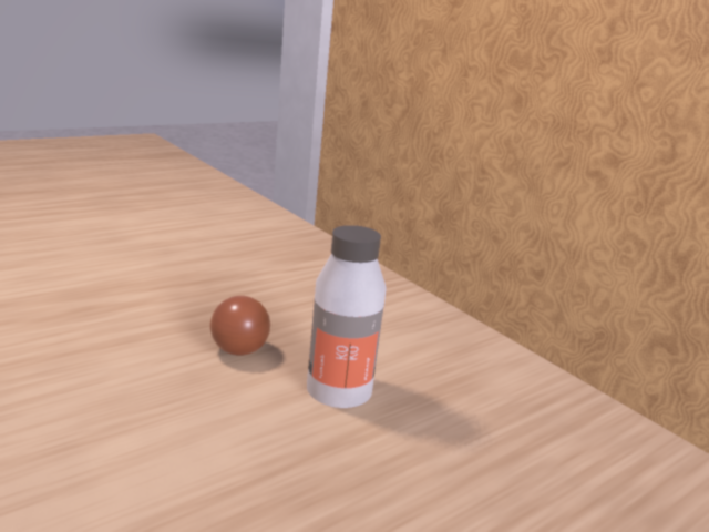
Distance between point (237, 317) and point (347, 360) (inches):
3.4 inches
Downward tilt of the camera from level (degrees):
23 degrees
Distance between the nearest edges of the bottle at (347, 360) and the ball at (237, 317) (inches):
1.5 inches
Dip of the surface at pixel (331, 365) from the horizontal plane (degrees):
90 degrees
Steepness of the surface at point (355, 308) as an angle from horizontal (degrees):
90 degrees
